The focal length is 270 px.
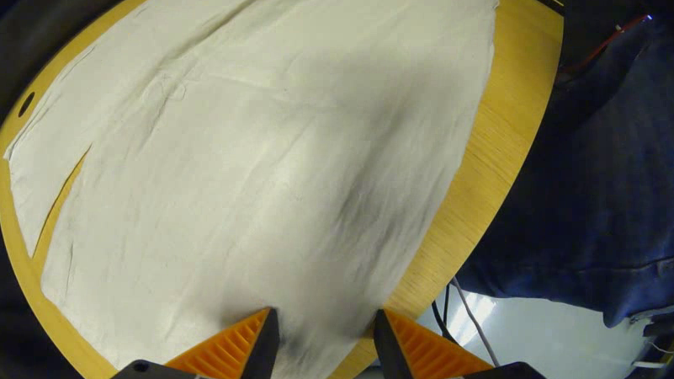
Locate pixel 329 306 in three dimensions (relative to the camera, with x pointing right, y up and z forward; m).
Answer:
(-0.004, -0.078, 0.146)

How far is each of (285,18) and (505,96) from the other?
0.628ft

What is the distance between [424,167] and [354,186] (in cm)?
4.6

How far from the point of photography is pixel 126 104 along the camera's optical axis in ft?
0.529

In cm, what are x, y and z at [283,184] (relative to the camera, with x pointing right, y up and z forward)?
(-3.0, 0.3, 15.2)

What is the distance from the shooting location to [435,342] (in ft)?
0.330

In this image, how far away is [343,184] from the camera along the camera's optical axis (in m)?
0.153

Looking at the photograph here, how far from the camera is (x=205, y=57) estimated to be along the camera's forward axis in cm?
17.0

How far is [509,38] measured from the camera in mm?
188

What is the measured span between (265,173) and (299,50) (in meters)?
0.107

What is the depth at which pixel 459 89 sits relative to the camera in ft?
0.561

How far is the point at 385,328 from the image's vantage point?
0.421ft

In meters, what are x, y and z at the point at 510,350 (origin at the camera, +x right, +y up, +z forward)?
(0.728, -0.733, 0.744)

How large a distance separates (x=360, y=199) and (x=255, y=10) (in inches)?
8.40

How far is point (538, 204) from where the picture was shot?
0.225 metres

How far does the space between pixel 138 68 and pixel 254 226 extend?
20.4 cm

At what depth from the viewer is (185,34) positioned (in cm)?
17.9

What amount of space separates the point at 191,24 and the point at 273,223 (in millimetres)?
234
